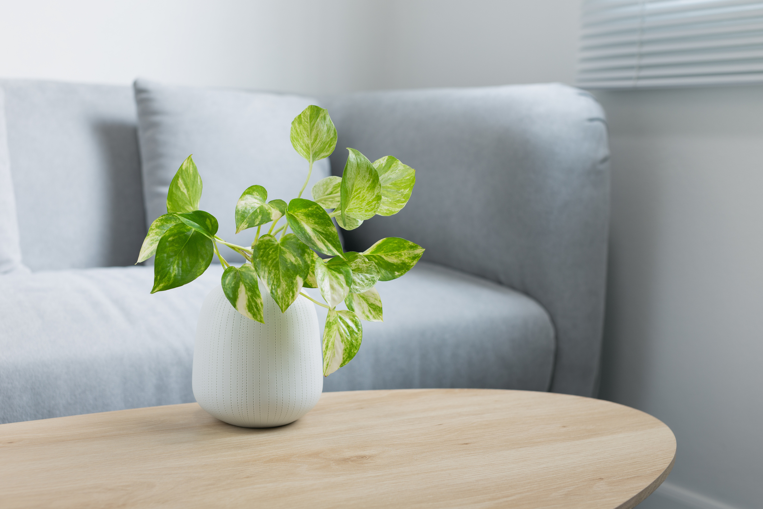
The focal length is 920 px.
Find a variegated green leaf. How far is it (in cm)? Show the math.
Position in the image: (281, 266)
Endpoints: (274, 237), (287, 308)
Size in the image = sqrt((287 - 274)^2 + (308 - 237)^2) = 72 px
Actual size: about 8.4 cm
Depth = focal length * actual size / size in the image = 920 * 8.4 / 72 = 107.3 cm
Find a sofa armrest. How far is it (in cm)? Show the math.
Position in the image: (499, 196)
Endpoints: (396, 91), (602, 322)
Size in the image = sqrt((602 - 396)^2 + (322 - 91)^2) = 310 px
Actual size: about 64.7 cm
Depth = focal length * actual size / size in the image = 920 * 64.7 / 310 = 192.0 cm
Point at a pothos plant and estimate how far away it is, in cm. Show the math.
Position in the image: (298, 247)
Endpoints: (142, 245), (417, 245)
Size in the image = 417 - 142 = 275 px
Actual size: about 32.3 cm
Depth = focal length * actual size / size in the image = 920 * 32.3 / 275 = 108.1 cm
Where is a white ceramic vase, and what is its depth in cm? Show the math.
Position in the image: (257, 363)
Endpoints: (196, 344), (323, 382)
Size in the image = sqrt((323 - 196)^2 + (382 - 344)^2) = 133 px
Actual size: about 16.2 cm
Depth = focal length * actual size / size in the image = 920 * 16.2 / 133 = 112.1 cm
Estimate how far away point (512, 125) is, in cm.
191.2
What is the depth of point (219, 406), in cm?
112.7
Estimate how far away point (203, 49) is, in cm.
250.5
